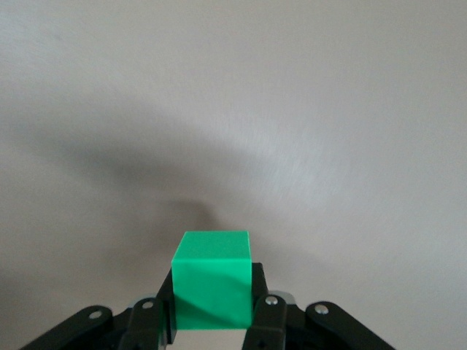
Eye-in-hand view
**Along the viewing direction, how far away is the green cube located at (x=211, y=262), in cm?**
I'd say 12.6 cm.

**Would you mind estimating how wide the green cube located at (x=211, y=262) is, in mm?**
I'd say 35 mm.

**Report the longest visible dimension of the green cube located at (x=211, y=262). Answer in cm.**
It comes to about 5.0 cm.

